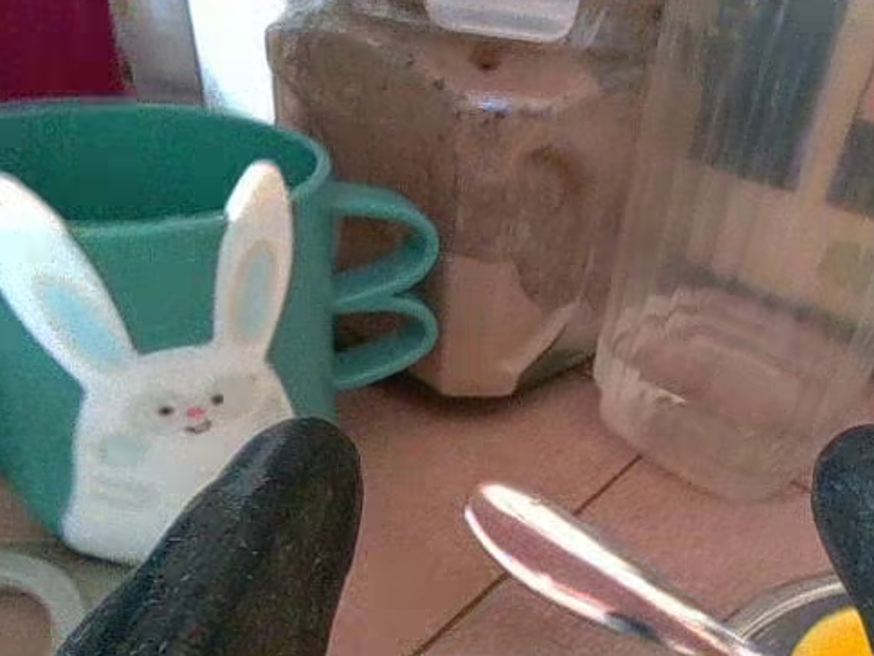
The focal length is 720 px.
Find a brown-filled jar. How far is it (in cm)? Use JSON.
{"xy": [467, 175], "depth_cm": 19.2}
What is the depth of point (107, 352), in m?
0.130
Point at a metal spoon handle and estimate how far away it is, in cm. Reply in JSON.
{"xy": [593, 577], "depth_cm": 14.4}
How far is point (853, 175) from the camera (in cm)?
18.5
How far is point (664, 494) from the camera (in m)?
0.233
